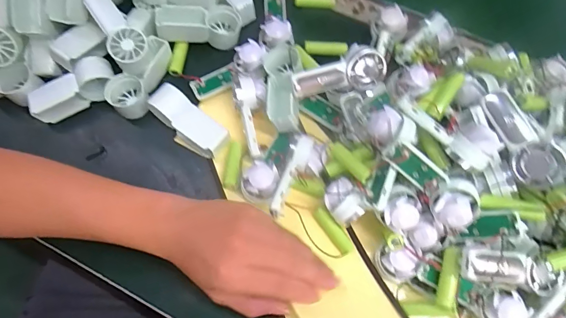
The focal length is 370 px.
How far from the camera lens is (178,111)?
0.389 metres

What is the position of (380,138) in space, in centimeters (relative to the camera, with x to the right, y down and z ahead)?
(8.7, -1.8, 33.1)

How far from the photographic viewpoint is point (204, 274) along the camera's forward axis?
0.933ft

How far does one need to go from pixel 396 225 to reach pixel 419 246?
1.31 inches

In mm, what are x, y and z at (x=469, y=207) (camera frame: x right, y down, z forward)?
(153, 39, 304)

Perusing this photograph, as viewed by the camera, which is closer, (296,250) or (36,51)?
(296,250)

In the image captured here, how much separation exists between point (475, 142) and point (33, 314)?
545 mm

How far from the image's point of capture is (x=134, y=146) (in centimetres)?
41.4

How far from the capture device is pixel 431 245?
33.0 cm

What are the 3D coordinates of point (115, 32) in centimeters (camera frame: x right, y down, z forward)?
(-17.2, -12.9, 38.0)

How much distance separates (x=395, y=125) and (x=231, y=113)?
0.195 metres

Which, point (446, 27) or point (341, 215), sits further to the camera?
point (446, 27)

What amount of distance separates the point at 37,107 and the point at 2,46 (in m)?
0.065

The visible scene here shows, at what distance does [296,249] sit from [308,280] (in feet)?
0.087

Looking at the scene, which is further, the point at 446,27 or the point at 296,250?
the point at 446,27

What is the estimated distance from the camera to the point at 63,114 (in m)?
0.413

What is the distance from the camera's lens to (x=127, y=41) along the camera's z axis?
1.251ft

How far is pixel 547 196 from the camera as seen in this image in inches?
12.49

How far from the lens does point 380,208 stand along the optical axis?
32.2 centimetres

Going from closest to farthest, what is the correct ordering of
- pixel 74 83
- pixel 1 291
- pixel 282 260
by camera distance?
pixel 282 260 → pixel 74 83 → pixel 1 291

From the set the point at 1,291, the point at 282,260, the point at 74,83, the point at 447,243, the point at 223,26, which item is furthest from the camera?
the point at 1,291

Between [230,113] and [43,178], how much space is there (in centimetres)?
20.0

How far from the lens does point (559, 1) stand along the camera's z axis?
0.602 m
